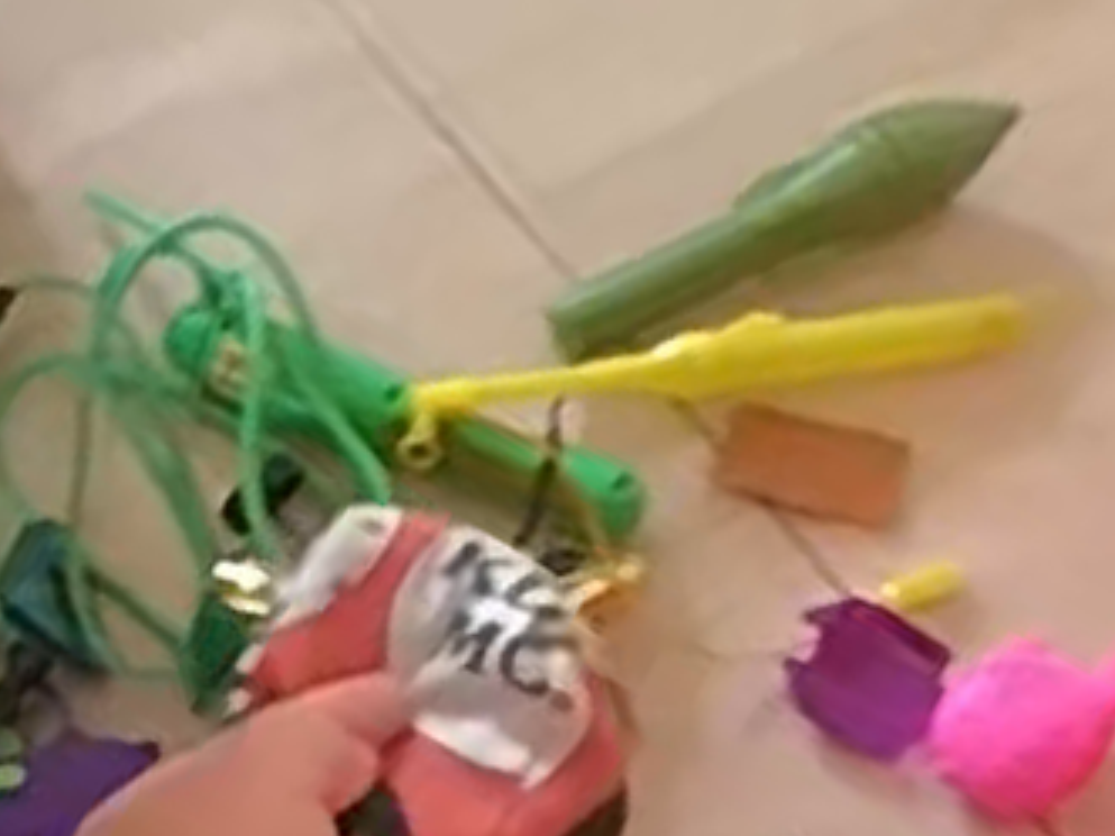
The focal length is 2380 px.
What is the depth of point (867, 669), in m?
0.727
